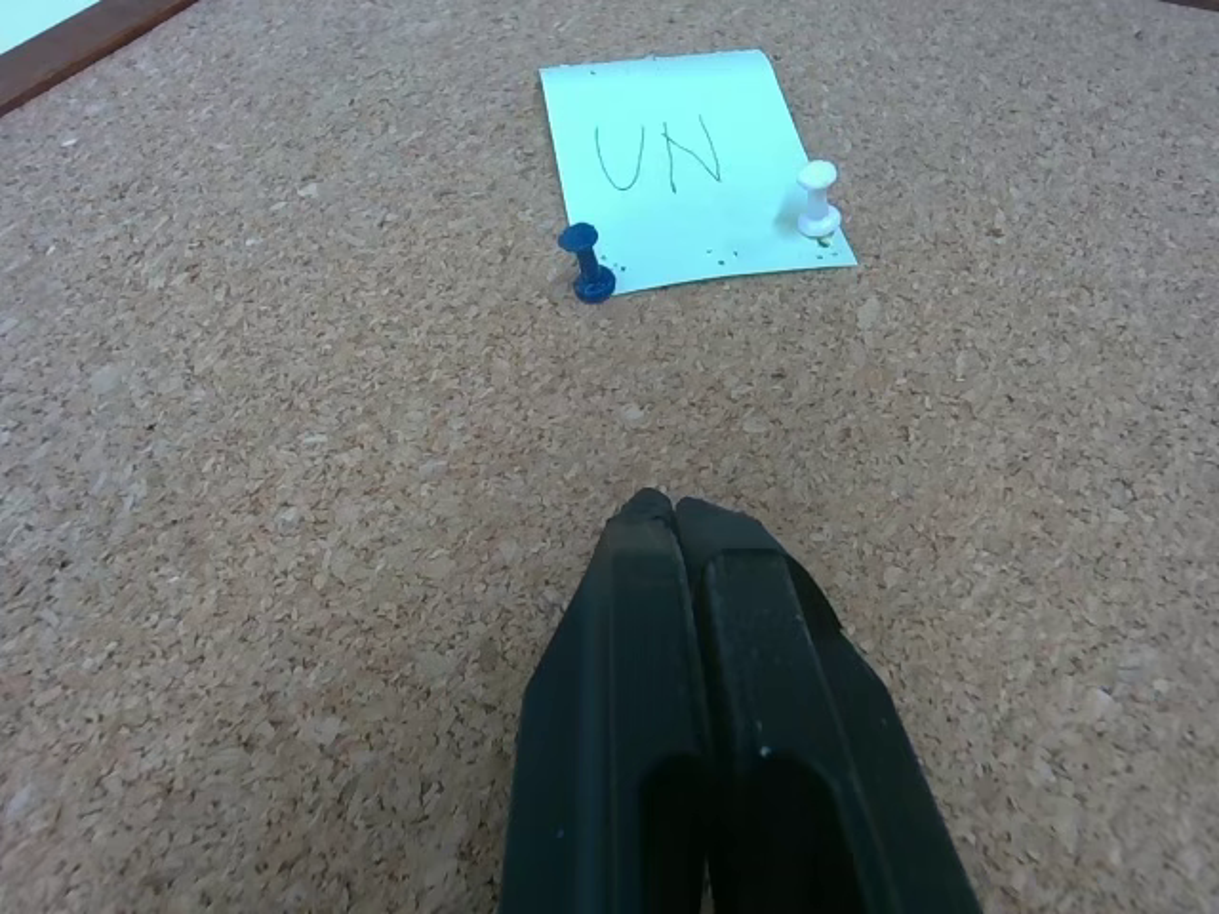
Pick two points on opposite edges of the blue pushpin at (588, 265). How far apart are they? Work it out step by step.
Actual size ≈ 1.4 cm
Endpoints: (575, 225), (600, 301)
Size in pixels = √((600 − 575)² + (301 − 225)²) = 80 px
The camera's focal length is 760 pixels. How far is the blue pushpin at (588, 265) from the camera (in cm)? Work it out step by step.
Distance = focal length × actual size / size in pixels = 760 × 1.4 / 80 = 13.3 cm
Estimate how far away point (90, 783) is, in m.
0.089
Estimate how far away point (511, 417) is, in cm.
11.8
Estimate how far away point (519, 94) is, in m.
0.168
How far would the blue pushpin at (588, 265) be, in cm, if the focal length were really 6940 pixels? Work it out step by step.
Distance = focal length × actual size / size in pixels = 6940 × 1.4 / 80 = 121.5 cm
